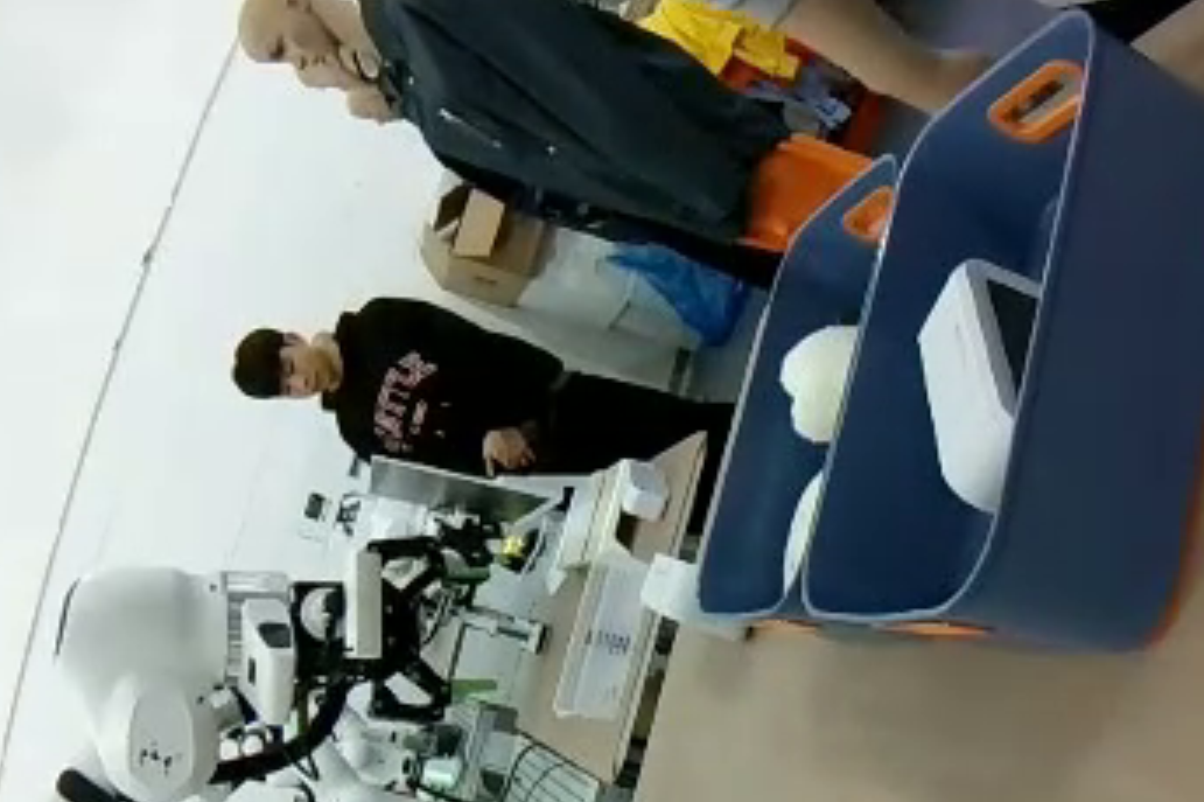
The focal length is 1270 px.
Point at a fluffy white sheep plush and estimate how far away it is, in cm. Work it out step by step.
Position in the image: (820, 365)
Opposite edges: (801, 437), (823, 330)
Apparent span = sqrt((823 - 801)**2 + (437 - 330)**2) = 109 px
Real span ~ 6.4 cm
Distance from the camera = focal length * real span / apparent span = 1270 * 6.4 / 109 = 74.6 cm
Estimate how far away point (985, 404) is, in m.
0.527
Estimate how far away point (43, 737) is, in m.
3.727
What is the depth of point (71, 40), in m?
3.827
